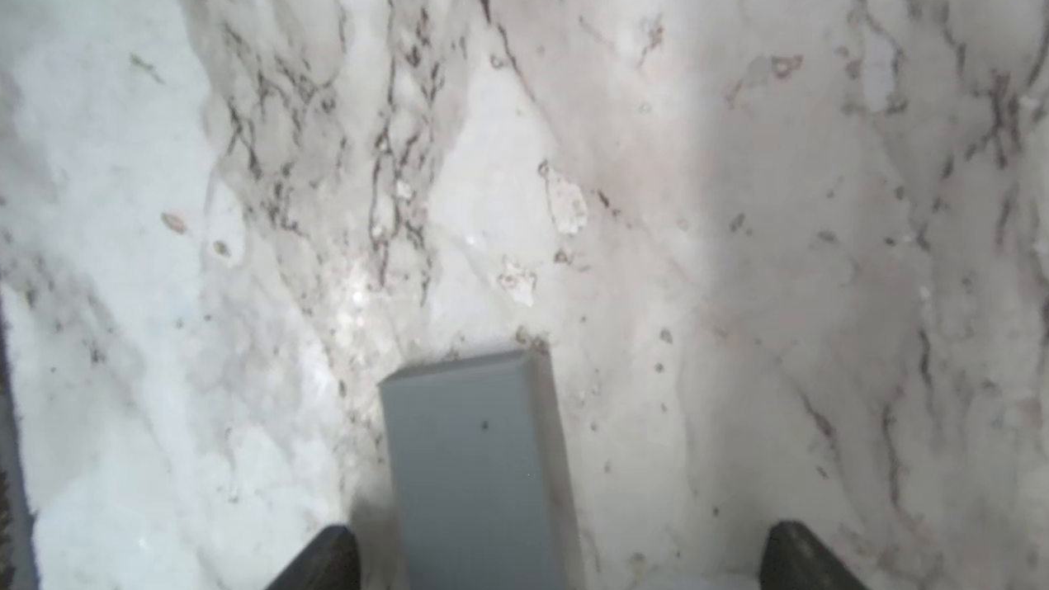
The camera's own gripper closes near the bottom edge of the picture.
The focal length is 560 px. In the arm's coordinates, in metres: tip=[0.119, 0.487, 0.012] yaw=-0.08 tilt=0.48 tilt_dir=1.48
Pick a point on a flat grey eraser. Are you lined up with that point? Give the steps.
Flat grey eraser: pixel (479, 507)
Where the gripper would land: (548, 562)
Offset right in the image ≈ -0.011 m
Offset up in the image ≈ 0.011 m
Image right, in the arm's axes = (cos(yaw), sin(yaw)) = (cos(-0.08), sin(-0.08)) = (0.997, -0.080)
Image up, in the arm's axes = (-sin(yaw), cos(yaw)) = (0.080, 0.997)
Move = offset right × image right + offset up × image up = -0.011 × (0.997, -0.080) + 0.011 × (0.080, 0.997) = (-0.010, 0.012) m
Goal = tip + move = (0.119, 0.487) + (-0.010, 0.012) = (0.109, 0.499) m
Length of the move = √((-0.010)² + 0.012²) = 0.016 m
Lined up (within 0.02 m)? 0.016 < 0.02, so yes
